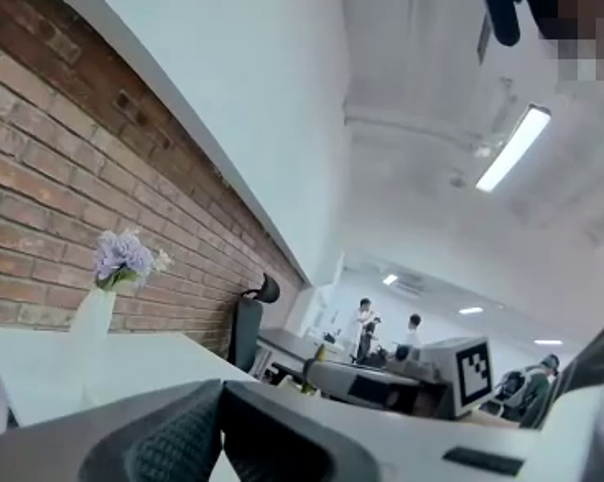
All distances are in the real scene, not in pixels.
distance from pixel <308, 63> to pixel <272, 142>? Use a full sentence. The distance of pixel <308, 63> from pixel <272, 142> is about 0.54 m.
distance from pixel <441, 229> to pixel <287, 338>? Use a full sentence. The distance of pixel <441, 229> from pixel <287, 338> is about 2.62 m.
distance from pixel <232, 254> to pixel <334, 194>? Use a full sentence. The distance of pixel <232, 254> from pixel <334, 194> is about 1.77 m.
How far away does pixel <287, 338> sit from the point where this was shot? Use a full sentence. Pixel <287, 338> appears at a camera distance of 2.47 m.
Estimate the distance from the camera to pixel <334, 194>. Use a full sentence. From where the picture was taken, pixel <334, 194> is about 2.79 m away.
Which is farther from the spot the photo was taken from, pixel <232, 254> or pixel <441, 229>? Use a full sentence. For pixel <232, 254> versus pixel <441, 229>, the deeper object is pixel <441, 229>.
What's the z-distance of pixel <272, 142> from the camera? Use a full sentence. The camera sees pixel <272, 142> at a depth of 1.02 m.
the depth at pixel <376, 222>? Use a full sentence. The range from the camera to pixel <376, 222> is 3.67 m.
